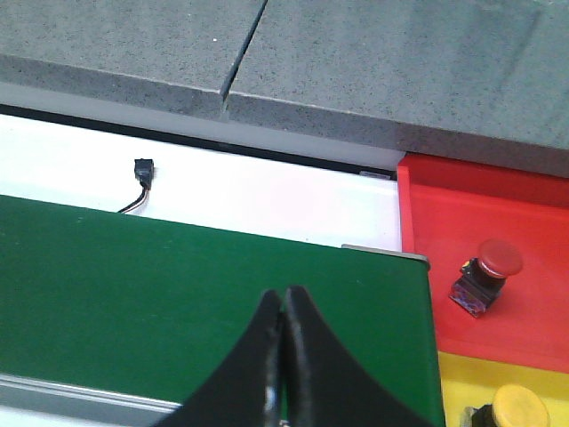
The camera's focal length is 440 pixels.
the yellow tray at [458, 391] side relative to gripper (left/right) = right
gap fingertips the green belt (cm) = 24.8
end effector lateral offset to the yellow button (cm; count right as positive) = +15.5
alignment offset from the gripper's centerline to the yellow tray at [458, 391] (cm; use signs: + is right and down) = +14.6, +21.2
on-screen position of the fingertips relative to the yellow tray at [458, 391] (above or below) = above
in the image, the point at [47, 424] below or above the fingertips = below
